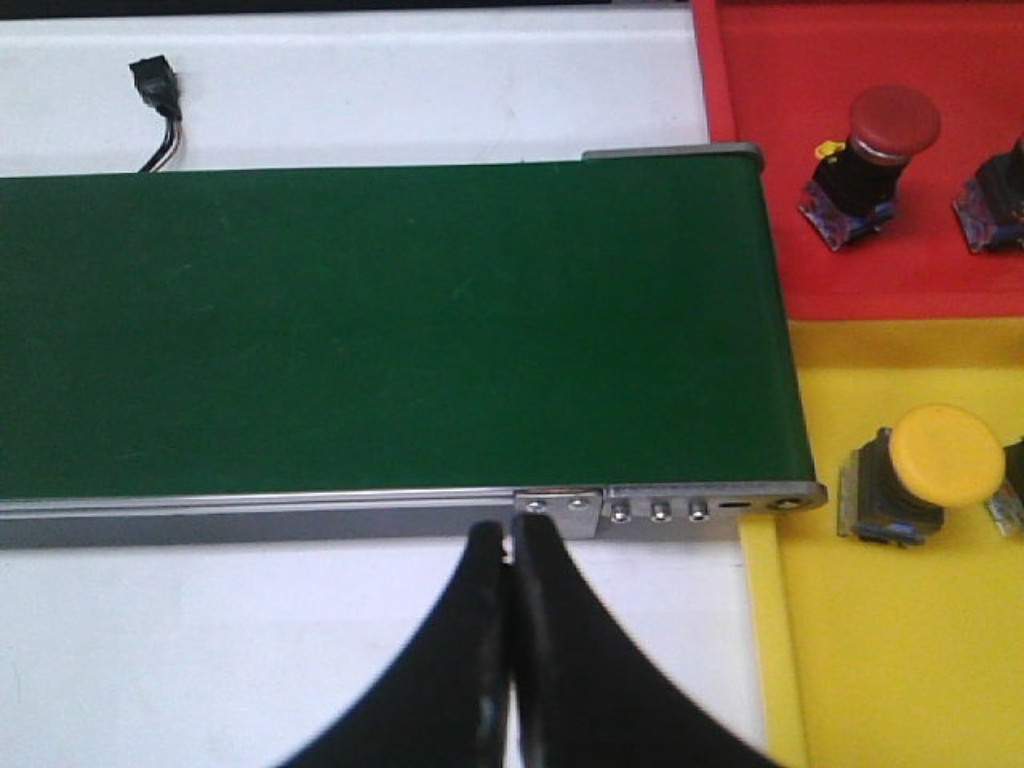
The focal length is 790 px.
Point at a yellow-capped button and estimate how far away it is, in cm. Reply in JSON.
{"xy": [928, 471], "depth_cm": 27.5}
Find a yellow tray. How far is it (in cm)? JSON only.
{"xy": [896, 642], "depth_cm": 32.2}
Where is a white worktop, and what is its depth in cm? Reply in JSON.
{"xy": [194, 656], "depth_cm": 33.2}
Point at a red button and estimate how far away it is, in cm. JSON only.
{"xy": [872, 152], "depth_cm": 34.4}
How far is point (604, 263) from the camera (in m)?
0.33
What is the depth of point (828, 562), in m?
0.34
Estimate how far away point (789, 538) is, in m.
0.34
